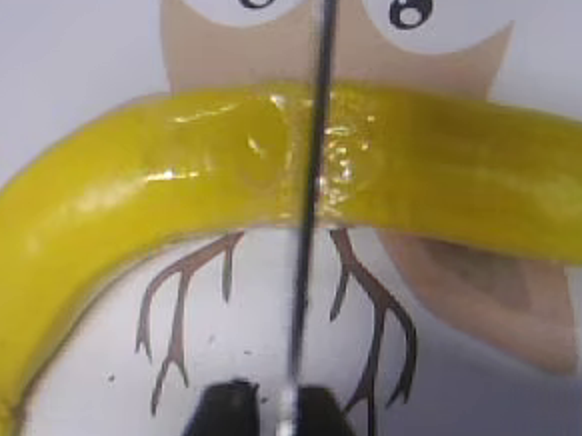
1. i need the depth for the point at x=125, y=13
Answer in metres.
0.242 m
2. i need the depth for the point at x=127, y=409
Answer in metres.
0.239 m
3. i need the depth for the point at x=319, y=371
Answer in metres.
0.235 m
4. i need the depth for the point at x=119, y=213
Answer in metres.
0.208 m
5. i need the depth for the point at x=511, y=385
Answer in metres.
0.231 m
